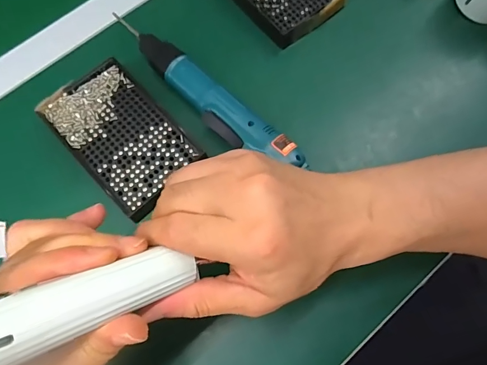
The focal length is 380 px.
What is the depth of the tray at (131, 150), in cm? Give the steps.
Edges: (49, 96), (154, 208)
Real size: about 14.1 cm
Apparent size = sqrt((154 - 49)^2 + (208 - 96)^2) = 154 px
Distance from the camera = focal length * real size / apparent size = 380 * 14.1 / 154 = 34.8 cm
